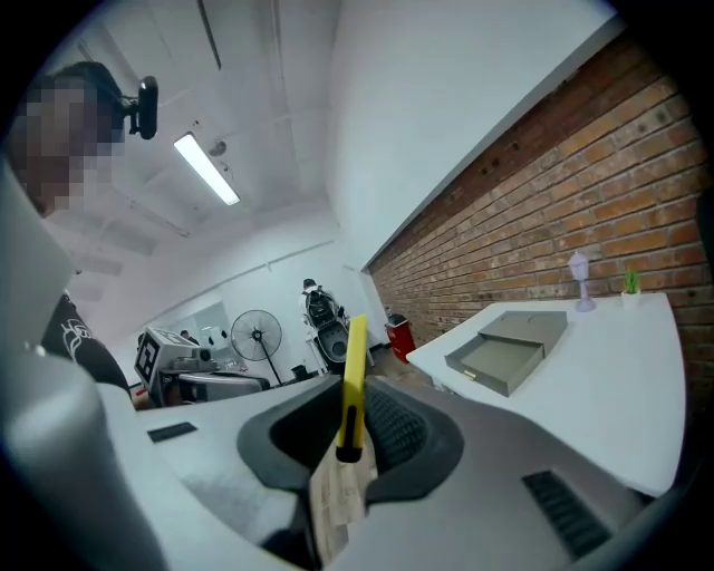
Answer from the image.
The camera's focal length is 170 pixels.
In terms of distance to the camera, which is greater: the spot at pixel 421,143 or the spot at pixel 337,271?
the spot at pixel 337,271

Where in the image do you see any box, and how far from the camera (in metres)? Write skip for anything that's not in the picture.
508,350, 0.4m

How far is the spot at pixel 434,315 to the spot at pixel 453,147? Roughly is fine.
about 1.2m

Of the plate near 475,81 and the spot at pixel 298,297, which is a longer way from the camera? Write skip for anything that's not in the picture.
skip

